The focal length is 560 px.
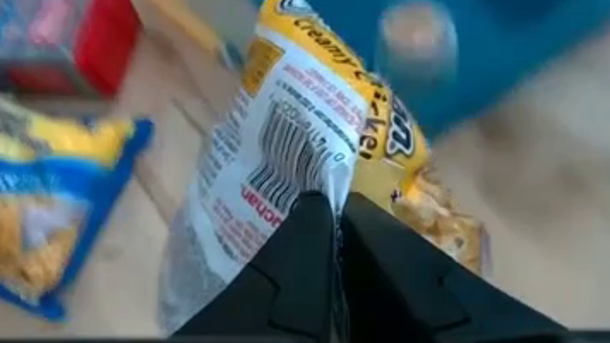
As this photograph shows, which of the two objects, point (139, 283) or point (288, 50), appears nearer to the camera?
point (288, 50)

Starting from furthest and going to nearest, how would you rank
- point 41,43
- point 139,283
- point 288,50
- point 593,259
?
1. point 41,43
2. point 139,283
3. point 593,259
4. point 288,50

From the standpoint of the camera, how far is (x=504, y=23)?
317 millimetres

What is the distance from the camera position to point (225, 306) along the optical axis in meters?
0.065

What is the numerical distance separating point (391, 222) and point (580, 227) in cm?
20.9

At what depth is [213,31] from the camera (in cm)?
34.9

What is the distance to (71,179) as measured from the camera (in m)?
0.285

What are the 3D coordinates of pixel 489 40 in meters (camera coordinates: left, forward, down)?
(-0.104, 0.314, -0.074)

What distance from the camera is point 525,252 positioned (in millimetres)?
265

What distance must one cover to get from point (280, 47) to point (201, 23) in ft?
0.799

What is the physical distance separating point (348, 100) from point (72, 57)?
0.782 feet

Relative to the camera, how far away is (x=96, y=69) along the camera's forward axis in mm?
315

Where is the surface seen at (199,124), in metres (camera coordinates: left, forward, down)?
(0.062, 0.325, -0.028)

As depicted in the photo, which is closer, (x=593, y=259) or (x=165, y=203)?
(x=593, y=259)

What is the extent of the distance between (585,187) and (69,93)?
11.46 inches

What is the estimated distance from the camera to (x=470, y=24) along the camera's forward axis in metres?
0.321

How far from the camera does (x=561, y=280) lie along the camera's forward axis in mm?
258

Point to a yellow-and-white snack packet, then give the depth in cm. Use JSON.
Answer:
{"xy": [295, 156], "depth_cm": 11.6}
